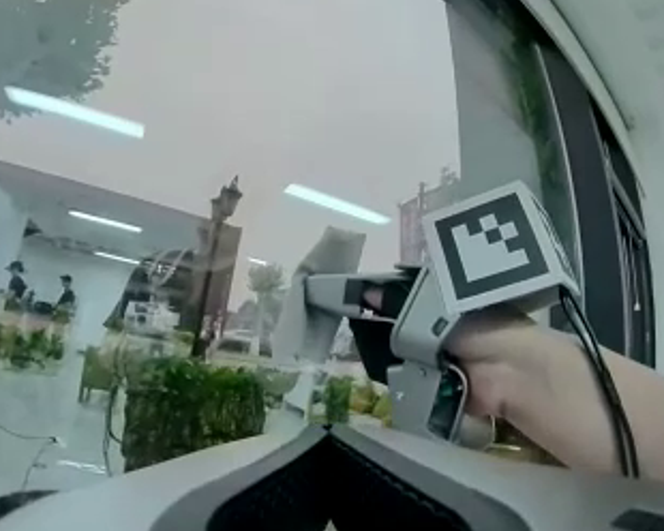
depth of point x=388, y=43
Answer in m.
0.818 metres.
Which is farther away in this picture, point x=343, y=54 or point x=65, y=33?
Point x=343, y=54.
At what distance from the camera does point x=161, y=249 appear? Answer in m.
0.518 metres.
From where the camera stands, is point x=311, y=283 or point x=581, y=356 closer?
Point x=581, y=356.
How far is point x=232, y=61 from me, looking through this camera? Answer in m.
0.602 metres.
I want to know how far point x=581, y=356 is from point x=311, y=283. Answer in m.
0.194 metres.
